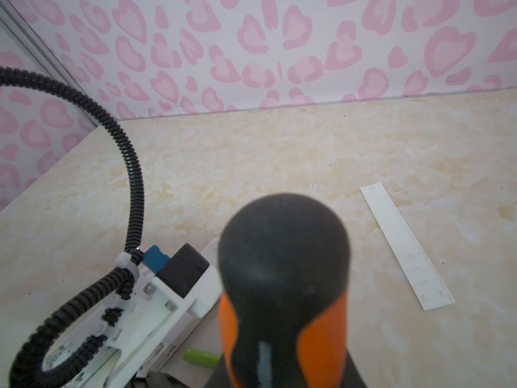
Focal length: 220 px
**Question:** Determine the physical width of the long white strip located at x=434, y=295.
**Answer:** 0.030 metres.

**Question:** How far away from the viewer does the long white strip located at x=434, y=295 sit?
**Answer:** 0.207 metres.

